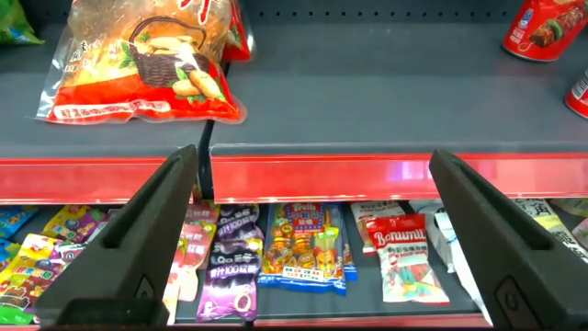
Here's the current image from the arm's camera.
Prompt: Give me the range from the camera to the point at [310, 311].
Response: Around 45.2 cm.

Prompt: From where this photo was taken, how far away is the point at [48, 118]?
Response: Around 24.7 cm.

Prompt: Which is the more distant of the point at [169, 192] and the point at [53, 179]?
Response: The point at [53, 179].

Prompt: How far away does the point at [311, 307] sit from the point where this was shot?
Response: Around 45.5 cm.

